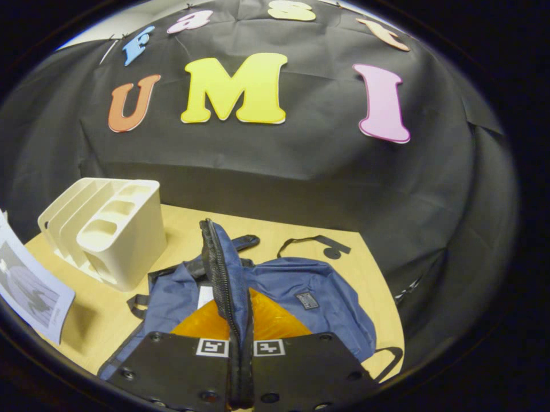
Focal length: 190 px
Along the camera's viewing axis, the spot at pixel [318, 212] is 0.602 metres out.
In this image, the depth of the bookshelf located at [116, 229] is roughly 0.244 metres.
The blue schoolbag located at [322, 303] sits 0.292 metres from the camera.
The spot at pixel [155, 326] sits 0.169 metres from the camera.
From where the picture was taken, the spot at pixel [310, 249] is about 0.522 metres away.
Along the camera's viewing axis, the spot at pixel [310, 103] is 0.454 metres out.
Measured in 3D, the distance from the blue schoolbag located at [322, 303] to the bookshelf located at [116, 229] is 0.423 metres.
